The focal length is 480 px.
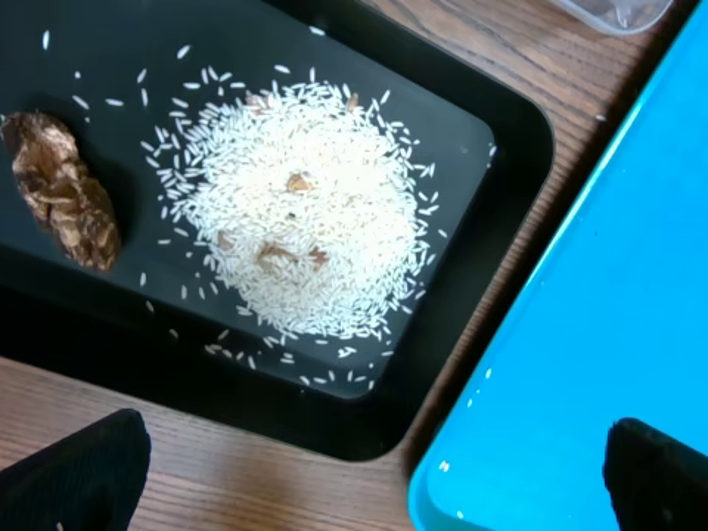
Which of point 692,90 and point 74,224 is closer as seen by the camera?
point 74,224

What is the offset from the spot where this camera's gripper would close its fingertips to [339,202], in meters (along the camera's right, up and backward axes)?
(-0.011, 0.064, -0.134)

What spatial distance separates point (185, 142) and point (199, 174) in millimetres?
15

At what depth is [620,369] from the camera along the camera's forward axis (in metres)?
0.280

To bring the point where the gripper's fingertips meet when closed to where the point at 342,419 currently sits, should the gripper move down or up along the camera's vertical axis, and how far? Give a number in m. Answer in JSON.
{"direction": "down", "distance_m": 0.048}

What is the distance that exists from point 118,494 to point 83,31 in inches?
7.61

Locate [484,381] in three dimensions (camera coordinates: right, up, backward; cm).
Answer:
(7.5, -6.7, -27.2)

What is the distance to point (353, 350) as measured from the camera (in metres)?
0.259

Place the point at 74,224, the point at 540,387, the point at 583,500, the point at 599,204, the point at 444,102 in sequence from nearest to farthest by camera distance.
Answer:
the point at 74,224 → the point at 444,102 → the point at 599,204 → the point at 540,387 → the point at 583,500

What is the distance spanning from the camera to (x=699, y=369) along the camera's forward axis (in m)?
0.287

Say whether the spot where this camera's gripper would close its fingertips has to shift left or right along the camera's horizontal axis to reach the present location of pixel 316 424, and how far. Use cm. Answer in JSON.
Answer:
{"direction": "left", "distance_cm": 2.3}

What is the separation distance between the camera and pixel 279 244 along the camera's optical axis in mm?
231

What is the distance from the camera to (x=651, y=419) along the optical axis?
0.967 feet

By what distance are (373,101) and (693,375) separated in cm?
26.0

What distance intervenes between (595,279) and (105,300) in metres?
0.256

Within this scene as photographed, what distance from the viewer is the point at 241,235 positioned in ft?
0.757

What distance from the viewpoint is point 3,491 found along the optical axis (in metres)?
0.064

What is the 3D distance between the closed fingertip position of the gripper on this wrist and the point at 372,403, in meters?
0.174

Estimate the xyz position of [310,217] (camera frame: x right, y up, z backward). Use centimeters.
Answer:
(-2.0, 2.3, -22.9)

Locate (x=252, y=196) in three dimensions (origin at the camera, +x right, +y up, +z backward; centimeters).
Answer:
(-4.7, 3.2, -22.6)

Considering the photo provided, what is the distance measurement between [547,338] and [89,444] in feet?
0.802

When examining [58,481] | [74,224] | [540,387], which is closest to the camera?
[58,481]

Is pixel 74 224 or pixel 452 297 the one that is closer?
pixel 74 224

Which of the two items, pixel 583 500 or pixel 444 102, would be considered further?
pixel 583 500

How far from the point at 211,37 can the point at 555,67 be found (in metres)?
0.161

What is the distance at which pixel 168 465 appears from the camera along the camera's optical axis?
0.268 meters

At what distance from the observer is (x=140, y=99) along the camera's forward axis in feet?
0.697
